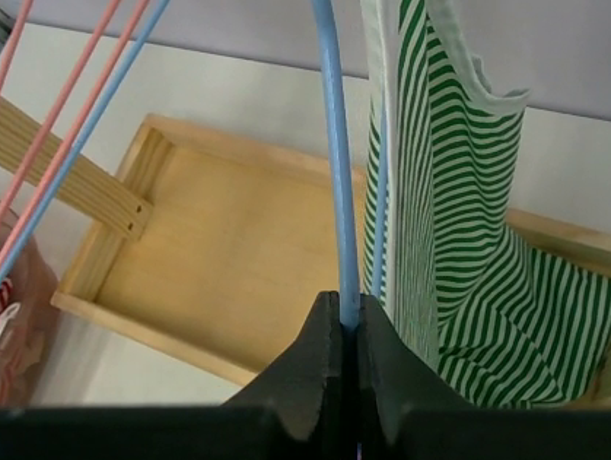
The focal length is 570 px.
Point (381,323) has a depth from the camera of 11.6 cm.
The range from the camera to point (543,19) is 46.8 cm.
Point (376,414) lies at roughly 7.2 cm from the camera.
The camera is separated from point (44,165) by 53.2 cm.
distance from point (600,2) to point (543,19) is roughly 5.1 cm
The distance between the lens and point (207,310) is 62.2 cm.
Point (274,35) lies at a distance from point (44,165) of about 28.7 cm.
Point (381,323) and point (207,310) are 52.5 cm apart.
